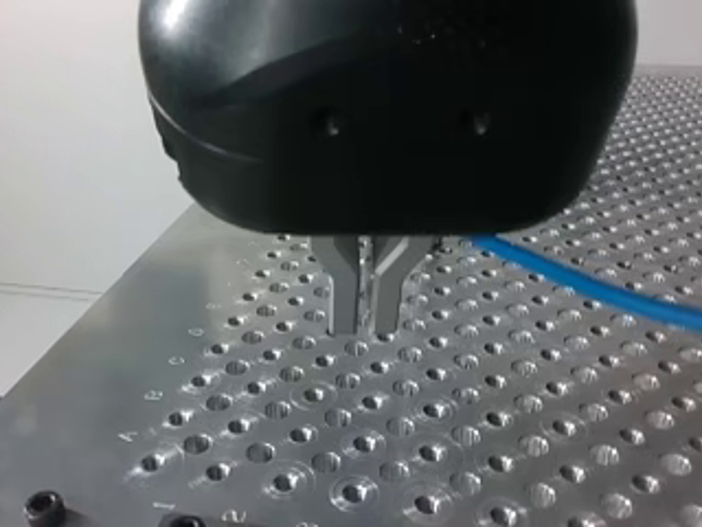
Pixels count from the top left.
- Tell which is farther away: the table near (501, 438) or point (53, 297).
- Point (53, 297)
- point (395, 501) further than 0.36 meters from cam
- No
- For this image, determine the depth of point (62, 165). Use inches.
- 55.4 inches
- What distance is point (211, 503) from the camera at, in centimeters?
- 17.9 centimeters
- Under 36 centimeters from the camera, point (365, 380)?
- Yes
